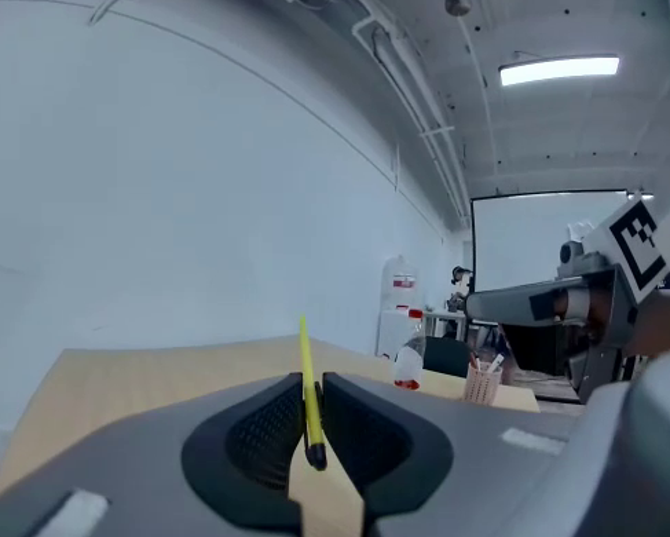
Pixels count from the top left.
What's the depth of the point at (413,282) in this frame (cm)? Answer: Roughly 168.6 centimeters
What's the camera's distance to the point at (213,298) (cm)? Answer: Roughly 69.9 centimeters
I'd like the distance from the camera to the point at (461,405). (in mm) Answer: Roughly 65 millimeters
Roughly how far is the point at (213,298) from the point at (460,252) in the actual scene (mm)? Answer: Roughly 5034 millimeters
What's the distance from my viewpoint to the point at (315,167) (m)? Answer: Roughly 1.154 meters
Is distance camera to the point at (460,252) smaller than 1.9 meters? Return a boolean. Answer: False
